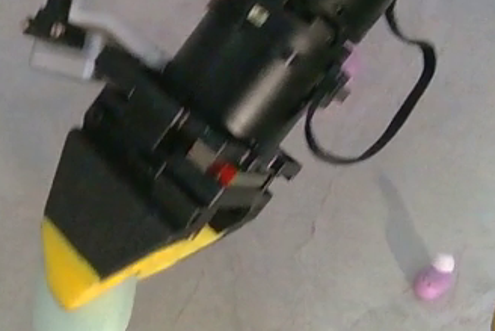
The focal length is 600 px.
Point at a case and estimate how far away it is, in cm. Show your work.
Pixel: (82, 318)
Endpoints: (32, 313), (130, 320)
Apparent size = √((130 − 32)² + (320 − 313)²) = 98 px
True size ≈ 4.5 cm
Distance from the camera = focal length × true size / apparent size = 600 × 4.5 / 98 = 27.6 cm
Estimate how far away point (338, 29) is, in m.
0.216
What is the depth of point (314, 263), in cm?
33.5
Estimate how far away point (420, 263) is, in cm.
33.6
